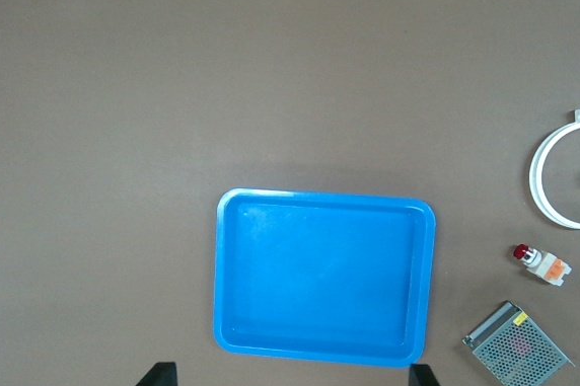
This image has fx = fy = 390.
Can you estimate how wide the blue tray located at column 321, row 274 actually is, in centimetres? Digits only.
33.4
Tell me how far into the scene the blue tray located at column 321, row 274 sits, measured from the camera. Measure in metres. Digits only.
0.639
